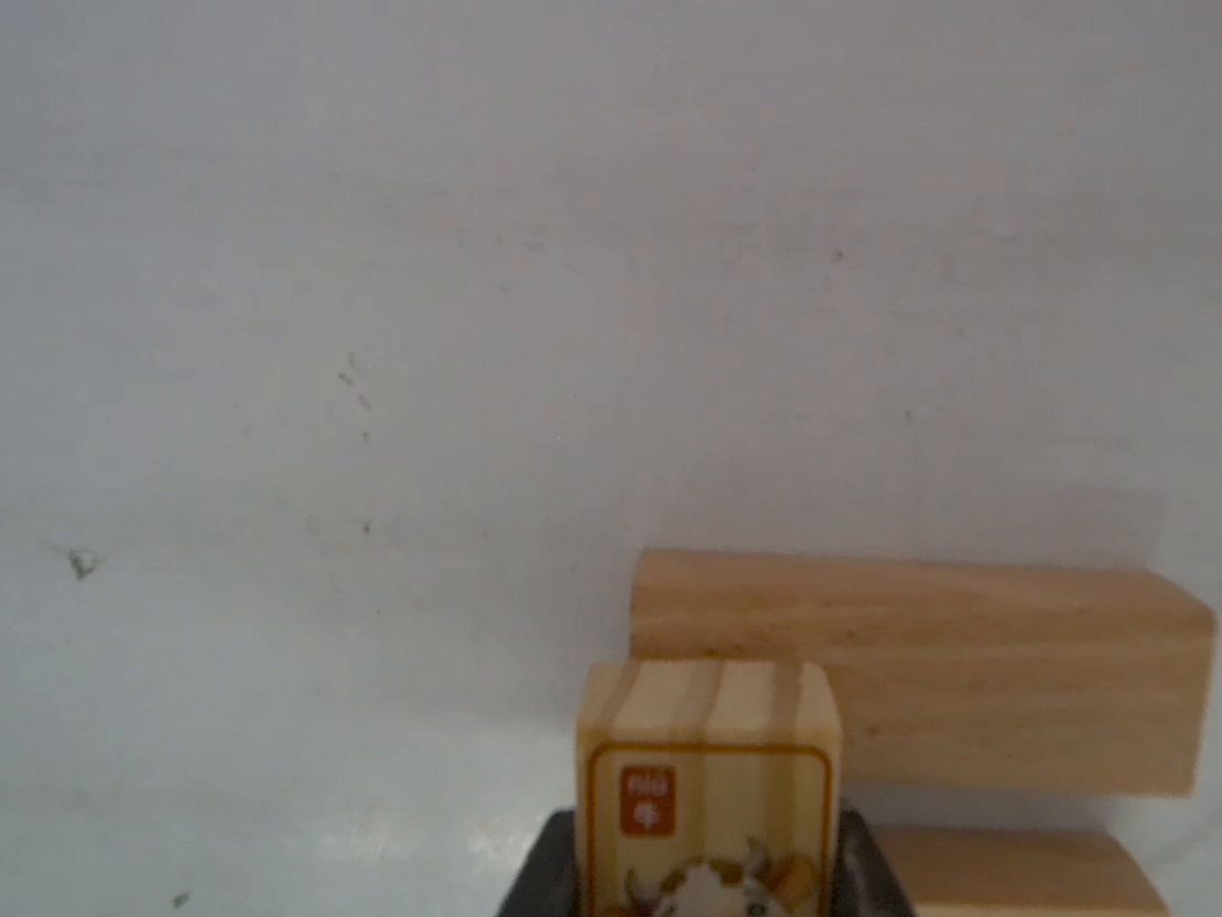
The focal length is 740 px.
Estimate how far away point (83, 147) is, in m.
0.100
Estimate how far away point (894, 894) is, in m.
0.077
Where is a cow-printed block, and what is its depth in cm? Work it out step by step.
Location: (705, 743)
Opposite edges: (584, 893), (826, 893)
Apparent span = 826 - 584 = 242 px
Real span ≈ 2.6 cm
Distance = focal length * real span / apparent span = 740 * 2.6 / 242 = 8.0 cm
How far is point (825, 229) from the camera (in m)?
0.100
